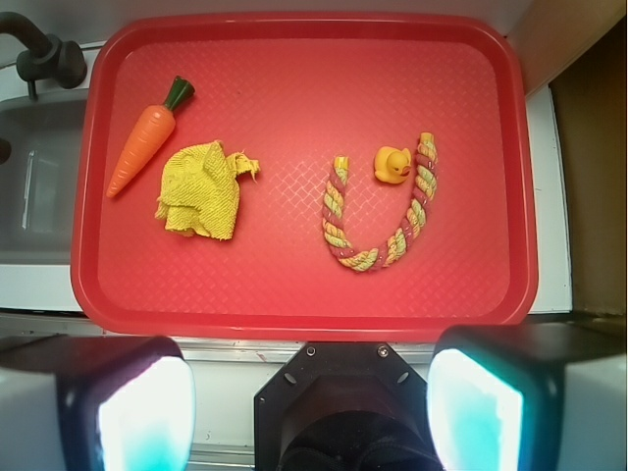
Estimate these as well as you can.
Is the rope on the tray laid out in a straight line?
No, the rope is curved into a U shape.
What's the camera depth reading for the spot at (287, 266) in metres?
0.289m
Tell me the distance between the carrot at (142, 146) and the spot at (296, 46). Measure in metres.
0.174m
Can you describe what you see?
I see a red tray holding an orange carrot, a crumpled yellow cloth, a small rubber duck and a twisted multicoloured rope, with a sink and tap off to the left.
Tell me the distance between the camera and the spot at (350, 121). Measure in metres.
0.299m
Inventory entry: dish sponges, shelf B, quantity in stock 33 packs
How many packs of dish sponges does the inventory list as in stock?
The inventory lists 33 packs of dish sponges.
